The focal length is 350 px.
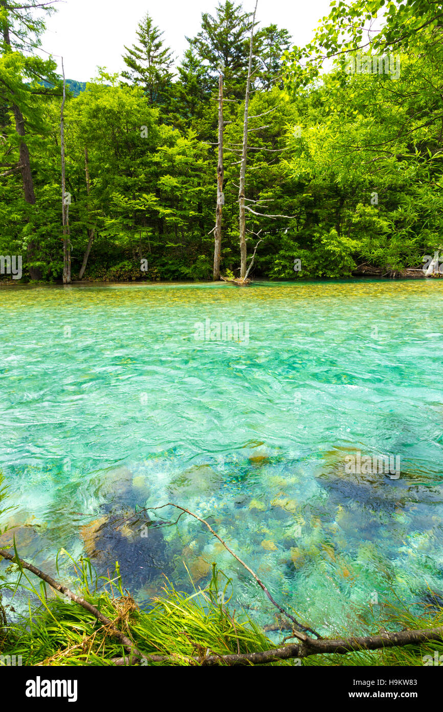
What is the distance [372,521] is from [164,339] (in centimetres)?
557

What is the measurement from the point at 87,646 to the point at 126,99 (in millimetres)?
23916

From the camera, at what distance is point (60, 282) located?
2039cm

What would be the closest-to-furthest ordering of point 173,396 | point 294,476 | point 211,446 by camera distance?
point 294,476 → point 211,446 → point 173,396

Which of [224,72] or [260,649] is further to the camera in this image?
[224,72]

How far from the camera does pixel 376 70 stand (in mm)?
7812

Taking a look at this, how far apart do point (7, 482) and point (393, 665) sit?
106 inches

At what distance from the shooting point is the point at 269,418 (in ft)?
12.4

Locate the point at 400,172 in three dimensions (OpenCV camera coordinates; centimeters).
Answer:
(461, -473, 902)

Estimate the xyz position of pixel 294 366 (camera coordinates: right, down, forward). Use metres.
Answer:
(1.13, 0.16, 5.41)

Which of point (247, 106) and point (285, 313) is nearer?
point (285, 313)

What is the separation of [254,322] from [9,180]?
1983 cm

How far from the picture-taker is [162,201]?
22.8m

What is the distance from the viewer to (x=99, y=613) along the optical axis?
4.36 ft

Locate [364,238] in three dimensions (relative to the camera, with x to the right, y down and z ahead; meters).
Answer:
(8.19, -6.70, 19.97)

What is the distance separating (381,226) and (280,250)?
5857 mm

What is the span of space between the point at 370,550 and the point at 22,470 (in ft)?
8.60

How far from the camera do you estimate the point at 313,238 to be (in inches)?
859

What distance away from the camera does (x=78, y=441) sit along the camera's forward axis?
3.33m

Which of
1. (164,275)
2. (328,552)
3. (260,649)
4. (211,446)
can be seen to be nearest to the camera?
(260,649)

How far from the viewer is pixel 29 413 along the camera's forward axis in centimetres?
388

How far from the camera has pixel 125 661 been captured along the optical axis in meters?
1.15

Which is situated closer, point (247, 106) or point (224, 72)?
point (247, 106)
